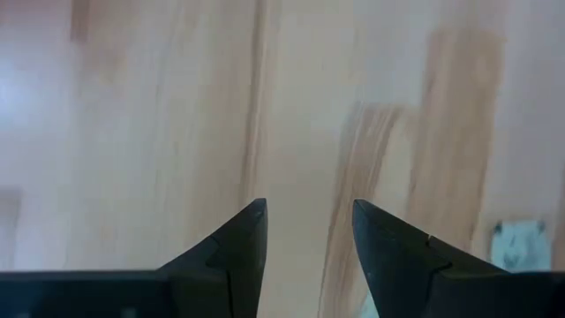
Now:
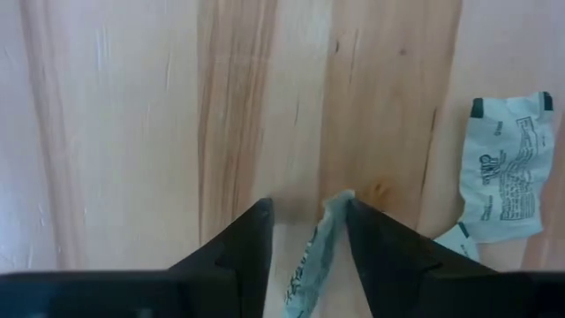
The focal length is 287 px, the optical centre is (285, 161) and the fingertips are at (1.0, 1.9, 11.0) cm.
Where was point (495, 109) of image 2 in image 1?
[510, 230]
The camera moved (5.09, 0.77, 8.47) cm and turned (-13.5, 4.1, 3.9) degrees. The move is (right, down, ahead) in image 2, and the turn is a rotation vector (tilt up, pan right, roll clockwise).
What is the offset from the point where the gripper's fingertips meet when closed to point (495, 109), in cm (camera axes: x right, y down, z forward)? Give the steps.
In image 1: (510, 230)
Lens distortion: small
Corrected for the turn = (510, 230) rotated by (13.5, -4.1, -3.9) degrees = (476, 146)
Shift in y = 146 - 109 = 37 px
Pixels from centre = 146 - 161 = -15 px
Depth = (focal length * move down - pixels from centre * move ahead) / shift = (287 * 0.77 - (-15) * 8.47) / 37 = (220.99 - (-127.05)) / 37 = 348.04 / 37 = 9.4 cm
Right of the camera = (x - centre x) * depth / focal length = (495 - 285) * 9.4 / 287 = 6.9 cm
Down from the camera = (y - centre y) * depth / focal length = (109 - 161) * 9.4 / 287 = -1.7 cm
From the fingertips = (right, down, depth) - fingertips = (6.9, -1.7, 9.4) - (1.0, 1.9, 11.0) = (5.9, -3.6, -1.6) cm
Would the fingertips close on that exact spot? no
